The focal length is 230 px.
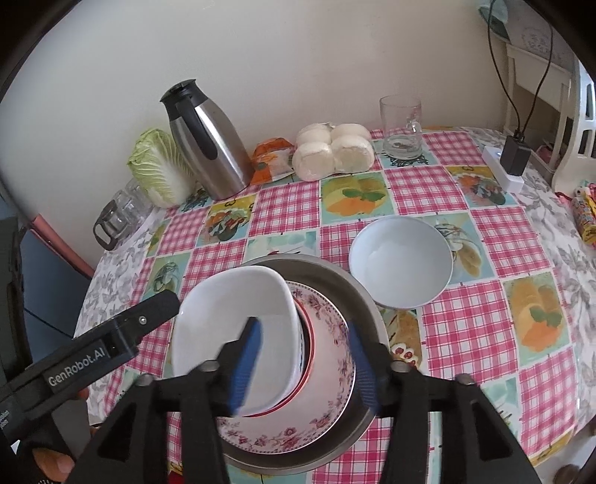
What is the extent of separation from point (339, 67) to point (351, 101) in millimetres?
93

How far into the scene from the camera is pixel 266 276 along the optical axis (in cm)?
15.7

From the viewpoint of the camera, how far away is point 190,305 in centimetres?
17.2

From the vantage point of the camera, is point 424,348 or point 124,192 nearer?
point 424,348

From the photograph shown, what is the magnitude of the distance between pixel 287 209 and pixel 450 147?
38.1cm

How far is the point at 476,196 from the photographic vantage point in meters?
0.287

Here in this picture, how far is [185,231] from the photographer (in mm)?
443

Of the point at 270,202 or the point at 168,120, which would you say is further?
the point at 168,120

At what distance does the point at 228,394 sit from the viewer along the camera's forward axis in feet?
0.220

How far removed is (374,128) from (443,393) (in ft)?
1.959

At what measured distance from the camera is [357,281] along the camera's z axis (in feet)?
0.697

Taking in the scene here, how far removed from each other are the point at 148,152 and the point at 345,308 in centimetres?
49.6

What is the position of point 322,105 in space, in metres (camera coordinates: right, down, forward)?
(0.048, -0.378, 0.458)

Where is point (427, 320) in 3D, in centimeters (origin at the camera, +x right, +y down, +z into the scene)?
(14.2, 6.6, 22.8)

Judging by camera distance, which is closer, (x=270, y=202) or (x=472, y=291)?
(x=472, y=291)

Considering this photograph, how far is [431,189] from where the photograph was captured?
0.320 metres

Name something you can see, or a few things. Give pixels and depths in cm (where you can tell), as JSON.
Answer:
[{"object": "checked tablecloth", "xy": [495, 238], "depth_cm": 24.3}, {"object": "round white bowl", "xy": [400, 257], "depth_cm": 25.1}, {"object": "glass mug", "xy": [402, 127]}, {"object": "square white bowl", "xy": [231, 317], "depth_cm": 18.0}]

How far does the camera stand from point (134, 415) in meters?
0.049
